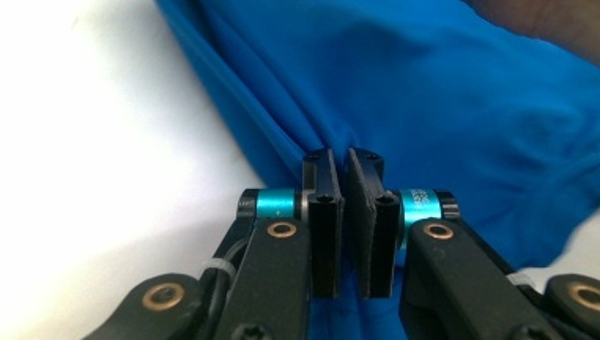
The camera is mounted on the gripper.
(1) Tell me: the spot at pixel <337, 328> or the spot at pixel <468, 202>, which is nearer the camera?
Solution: The spot at pixel <337, 328>
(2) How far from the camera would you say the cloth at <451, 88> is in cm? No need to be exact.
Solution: ~20 cm
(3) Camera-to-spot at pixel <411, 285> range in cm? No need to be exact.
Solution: ~8 cm
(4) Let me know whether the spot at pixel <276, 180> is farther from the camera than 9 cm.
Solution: Yes
